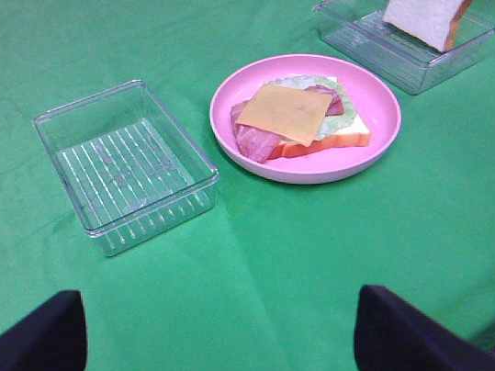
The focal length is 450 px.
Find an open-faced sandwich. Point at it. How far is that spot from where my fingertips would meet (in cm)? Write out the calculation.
Where the fingertips would meet: pixel (218, 319), depth ≈ 12.1 cm
Open-faced sandwich: pixel (300, 115), depth ≈ 50.3 cm
Forward = object depth − fingertip depth = 50.3 − 12.1 = 38.2 cm
Right of the fingertips ≈ 9.1 cm
Down from the fingertips ≈ -12.6 cm
Total distance = √(forward² + right² + down²) = √(38.2² + 9.1² + (-12.6)²) = 41.2 cm
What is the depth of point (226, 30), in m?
0.69
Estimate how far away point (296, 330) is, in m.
0.37
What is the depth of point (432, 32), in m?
0.61
